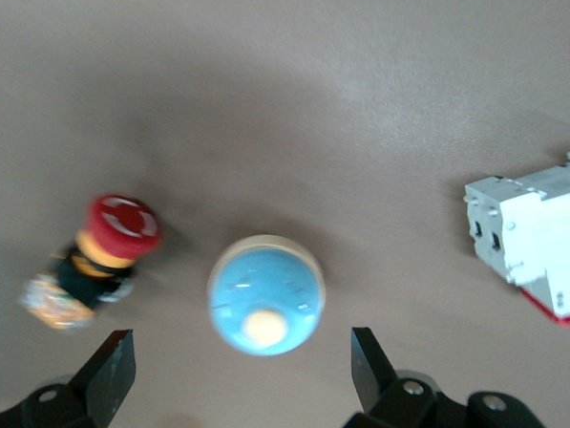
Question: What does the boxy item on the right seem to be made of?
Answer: Mostly hard plastic

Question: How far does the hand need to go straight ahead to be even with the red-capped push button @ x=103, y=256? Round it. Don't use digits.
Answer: Two centimetres

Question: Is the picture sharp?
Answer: No, it's somewhat blurry

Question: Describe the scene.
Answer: Three objects are spread across a plain greyish surface: a red-topped push button on the left, a round blue item with a pale knob in the middle, and a white breaker at the right edge. Black gripper fingers reach in from the bottom corners.

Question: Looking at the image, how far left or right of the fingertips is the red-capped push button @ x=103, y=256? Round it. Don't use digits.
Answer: Seven centimetres left

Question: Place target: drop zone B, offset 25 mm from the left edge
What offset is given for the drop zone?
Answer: The given offset is 25 mm.

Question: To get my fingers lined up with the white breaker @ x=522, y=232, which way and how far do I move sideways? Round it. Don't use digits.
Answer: Twelve centimetres right

